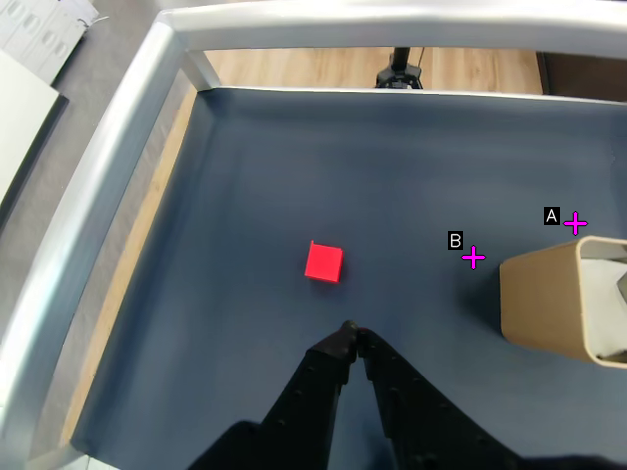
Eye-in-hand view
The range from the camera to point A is 17.1 cm.
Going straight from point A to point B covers 7.7 cm.
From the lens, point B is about 17.5 cm away.
